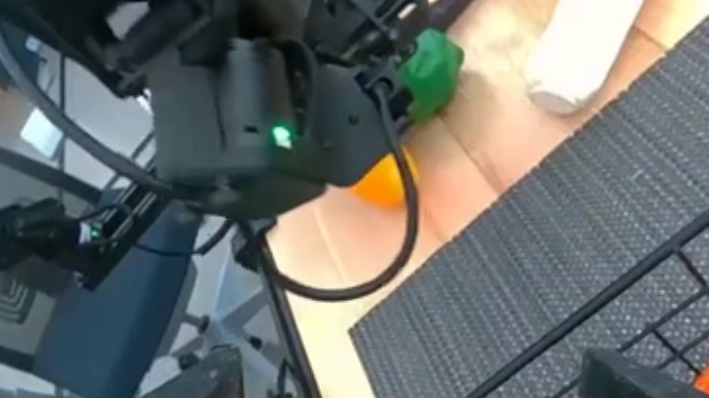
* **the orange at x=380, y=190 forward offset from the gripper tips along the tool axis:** 388 mm
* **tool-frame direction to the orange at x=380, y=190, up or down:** down
